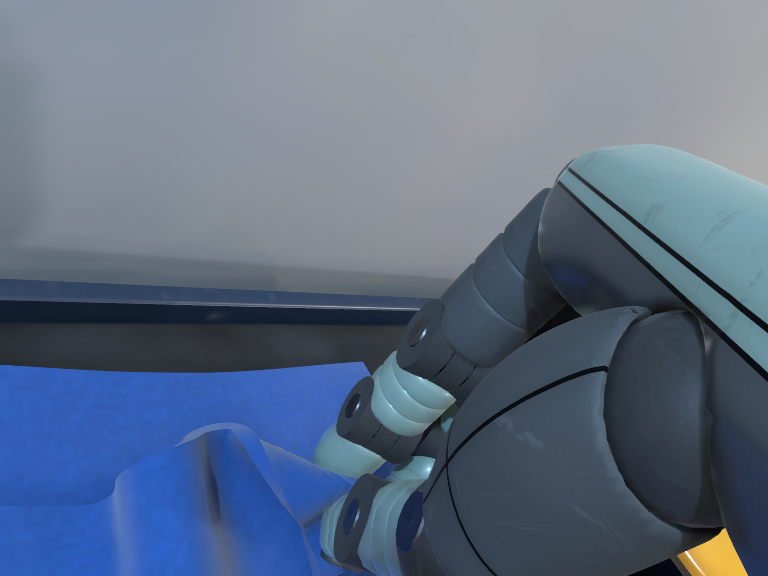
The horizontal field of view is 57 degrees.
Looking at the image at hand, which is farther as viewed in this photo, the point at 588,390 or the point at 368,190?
the point at 368,190

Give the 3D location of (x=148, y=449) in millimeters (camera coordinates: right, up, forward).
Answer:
(-69, -47, 207)

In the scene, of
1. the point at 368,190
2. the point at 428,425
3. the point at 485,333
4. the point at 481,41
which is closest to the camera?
the point at 485,333

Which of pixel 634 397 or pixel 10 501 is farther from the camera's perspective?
pixel 10 501

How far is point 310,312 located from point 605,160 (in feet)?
0.56

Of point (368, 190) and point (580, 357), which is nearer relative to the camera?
point (580, 357)

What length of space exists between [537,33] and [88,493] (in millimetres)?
226

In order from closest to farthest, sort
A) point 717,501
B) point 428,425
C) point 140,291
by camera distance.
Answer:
point 717,501
point 428,425
point 140,291

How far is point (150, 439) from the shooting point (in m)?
0.21

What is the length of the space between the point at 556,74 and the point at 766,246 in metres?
0.23

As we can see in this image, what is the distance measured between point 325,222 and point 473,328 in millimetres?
169

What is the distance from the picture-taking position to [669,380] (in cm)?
8.6

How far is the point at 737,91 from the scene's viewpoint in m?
0.38

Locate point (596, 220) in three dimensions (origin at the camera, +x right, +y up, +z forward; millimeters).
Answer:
(37, 12, 122)

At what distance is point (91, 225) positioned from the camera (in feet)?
0.86

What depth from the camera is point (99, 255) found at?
0.28 m

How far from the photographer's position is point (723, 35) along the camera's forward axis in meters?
0.33

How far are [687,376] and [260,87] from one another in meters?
0.19

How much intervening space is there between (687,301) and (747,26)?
11.86 inches

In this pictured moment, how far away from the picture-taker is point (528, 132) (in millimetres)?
330

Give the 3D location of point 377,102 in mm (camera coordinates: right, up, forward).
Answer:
(-2, 71, 272)

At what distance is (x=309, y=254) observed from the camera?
338mm

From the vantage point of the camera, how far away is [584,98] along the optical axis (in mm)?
326
